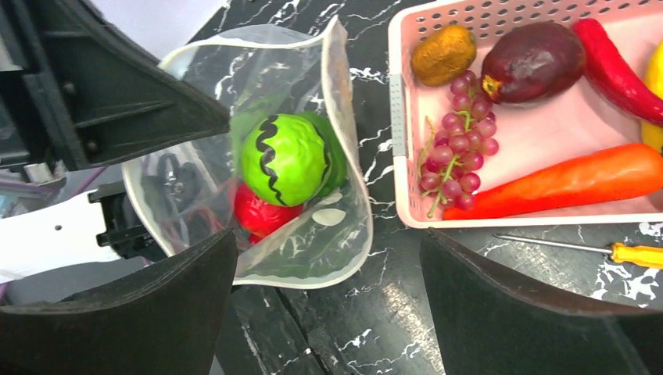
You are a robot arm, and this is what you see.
**Question:** Distance from the end of the fingers to the carrot at (571,182), please.
a) 24.6 centimeters
b) 50.7 centimeters
**Answer:** a) 24.6 centimeters

**Question:** lateral delta fingertips to the red chili at (613,66)
a) right by 24.7 centimeters
b) left by 24.7 centimeters
**Answer:** a) right by 24.7 centimeters

**Question:** How far do the fingertips need to slide left or right to match up with the orange-handled screwdriver at (633,253)?
a) left by 26.2 centimeters
b) right by 26.2 centimeters
**Answer:** b) right by 26.2 centimeters

**Question:** Can you confirm the jaws are lined up with the brown-orange fruit at (443,53) to within 5 centimeters?
a) Yes
b) No
**Answer:** b) No

**Question:** Quick one: depth of the dark maroon fruit at (533,62)?
a) 9.5 centimeters
b) 16.4 centimeters
c) 28.4 centimeters
**Answer:** c) 28.4 centimeters

**Question:** how much distance between gripper fingers and the basket at (396,117)
a) 19.0 centimeters
b) 13.5 centimeters
**Answer:** a) 19.0 centimeters

**Question:** On which side, left or right, of the fingers is the dark maroon fruit at (533,62)?
a) left
b) right
**Answer:** b) right

